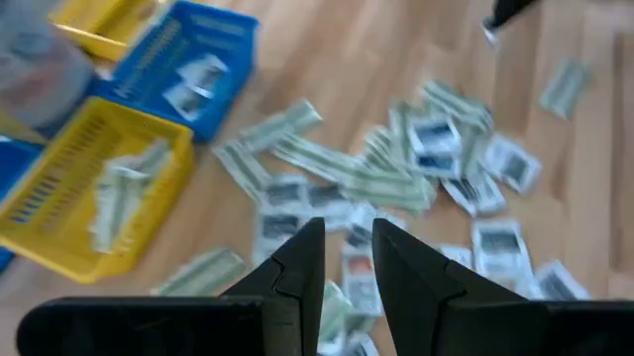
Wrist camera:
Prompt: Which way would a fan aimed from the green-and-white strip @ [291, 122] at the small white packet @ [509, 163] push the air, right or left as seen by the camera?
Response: Right.

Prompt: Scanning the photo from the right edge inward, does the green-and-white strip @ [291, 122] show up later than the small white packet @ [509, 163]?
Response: Yes.

